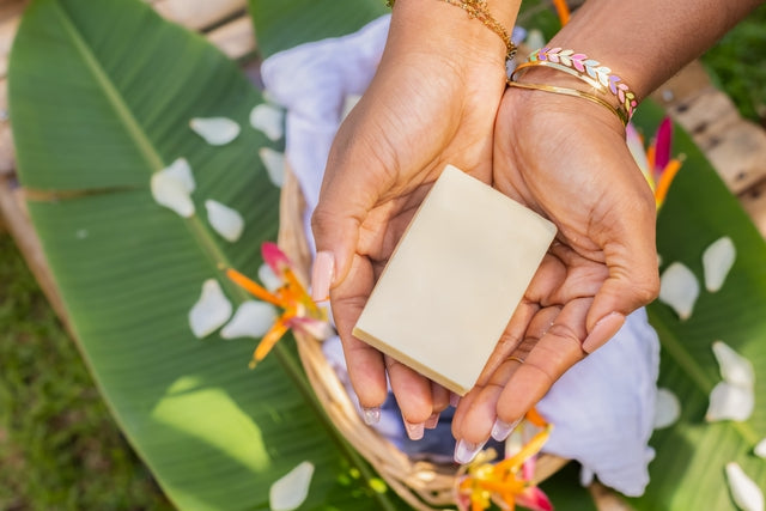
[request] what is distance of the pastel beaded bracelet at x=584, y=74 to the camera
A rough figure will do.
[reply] Roughly 22 in.
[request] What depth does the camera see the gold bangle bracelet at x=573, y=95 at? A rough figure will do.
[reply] Roughly 22 in.
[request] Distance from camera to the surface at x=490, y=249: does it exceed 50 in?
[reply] No.
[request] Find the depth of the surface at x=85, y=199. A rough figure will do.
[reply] Roughly 26 in.
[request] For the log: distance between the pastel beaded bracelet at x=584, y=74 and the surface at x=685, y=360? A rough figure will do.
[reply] Roughly 7 in.
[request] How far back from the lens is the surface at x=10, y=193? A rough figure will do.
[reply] Roughly 27 in.
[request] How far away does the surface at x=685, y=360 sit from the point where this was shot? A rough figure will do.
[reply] Roughly 25 in.
